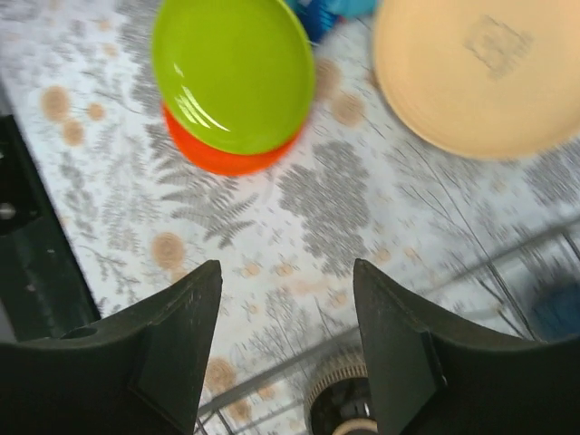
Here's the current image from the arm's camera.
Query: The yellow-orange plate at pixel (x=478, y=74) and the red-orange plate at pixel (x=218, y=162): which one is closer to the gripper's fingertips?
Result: the red-orange plate
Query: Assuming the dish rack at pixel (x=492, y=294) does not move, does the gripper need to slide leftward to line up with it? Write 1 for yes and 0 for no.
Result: 0
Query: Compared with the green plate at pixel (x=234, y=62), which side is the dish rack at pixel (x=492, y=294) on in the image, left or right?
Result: right
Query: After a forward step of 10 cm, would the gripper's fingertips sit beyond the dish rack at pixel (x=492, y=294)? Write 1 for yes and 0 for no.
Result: 1
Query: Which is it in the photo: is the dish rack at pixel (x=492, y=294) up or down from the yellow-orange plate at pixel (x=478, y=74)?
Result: down
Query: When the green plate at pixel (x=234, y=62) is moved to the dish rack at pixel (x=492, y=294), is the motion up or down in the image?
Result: down
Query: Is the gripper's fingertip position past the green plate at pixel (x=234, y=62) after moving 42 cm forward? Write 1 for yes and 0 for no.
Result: 1
